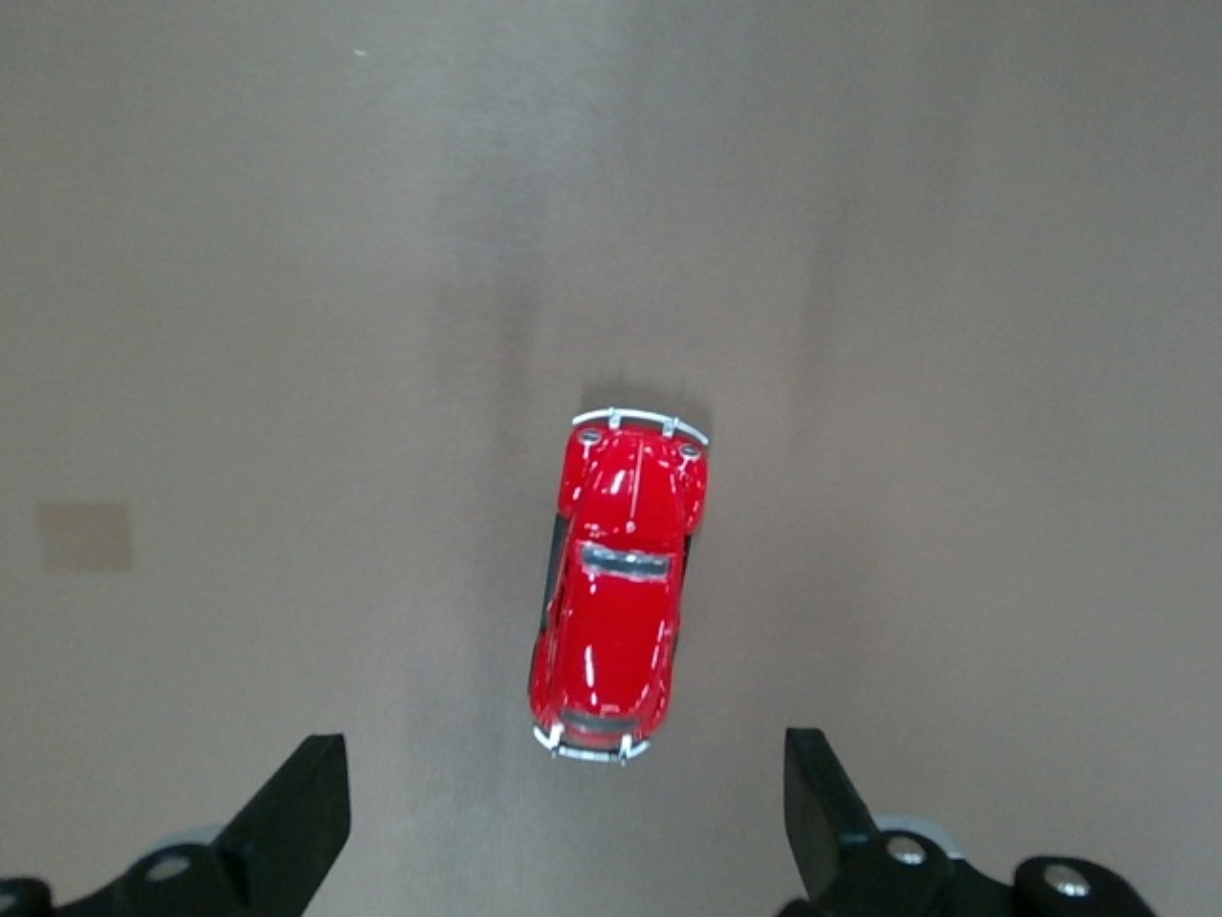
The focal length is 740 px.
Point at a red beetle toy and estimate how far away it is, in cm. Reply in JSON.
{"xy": [615, 587], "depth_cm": 21.9}
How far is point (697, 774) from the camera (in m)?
0.262
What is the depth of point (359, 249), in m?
0.228
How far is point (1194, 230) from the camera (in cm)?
24.3
